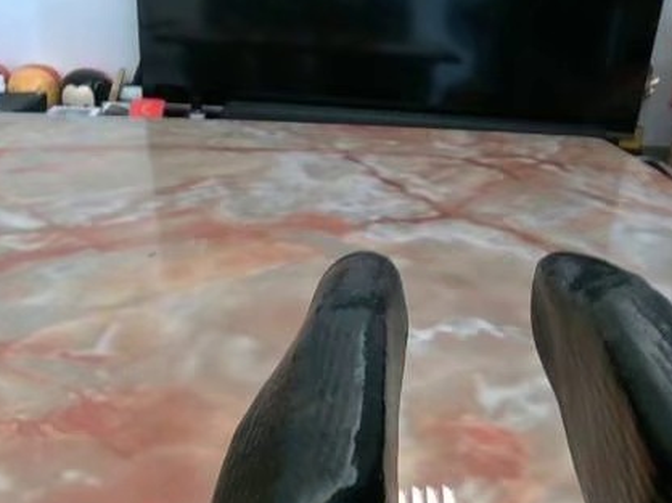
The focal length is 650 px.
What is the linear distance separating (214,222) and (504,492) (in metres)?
0.33

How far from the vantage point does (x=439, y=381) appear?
1.092ft

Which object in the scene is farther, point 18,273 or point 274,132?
point 274,132

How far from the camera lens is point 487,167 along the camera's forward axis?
705mm

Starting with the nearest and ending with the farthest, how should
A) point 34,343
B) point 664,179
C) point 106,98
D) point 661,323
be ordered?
point 661,323 → point 34,343 → point 664,179 → point 106,98

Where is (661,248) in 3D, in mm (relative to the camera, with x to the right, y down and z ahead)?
(269, -2, 512)

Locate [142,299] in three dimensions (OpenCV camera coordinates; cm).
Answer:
(-11.7, 2.9, 40.6)

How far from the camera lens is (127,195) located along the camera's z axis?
0.57 metres

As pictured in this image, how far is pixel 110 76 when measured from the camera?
4.596 ft

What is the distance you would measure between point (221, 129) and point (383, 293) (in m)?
0.77

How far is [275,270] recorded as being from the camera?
0.45 meters

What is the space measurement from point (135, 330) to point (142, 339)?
0.01 metres

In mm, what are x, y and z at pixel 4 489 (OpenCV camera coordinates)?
(-129, 93, 268)

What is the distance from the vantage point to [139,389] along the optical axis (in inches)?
12.83

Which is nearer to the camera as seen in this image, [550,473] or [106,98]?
[550,473]

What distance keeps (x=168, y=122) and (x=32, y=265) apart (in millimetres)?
441

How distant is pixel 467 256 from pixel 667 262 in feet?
0.53

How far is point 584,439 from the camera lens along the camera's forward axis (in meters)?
0.08

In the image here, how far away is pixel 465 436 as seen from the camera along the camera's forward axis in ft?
0.97

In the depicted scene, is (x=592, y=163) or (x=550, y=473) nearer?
(x=550, y=473)

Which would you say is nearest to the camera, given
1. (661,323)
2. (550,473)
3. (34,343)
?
(661,323)

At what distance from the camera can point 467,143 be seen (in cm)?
80.3

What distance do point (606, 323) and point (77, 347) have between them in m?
0.33
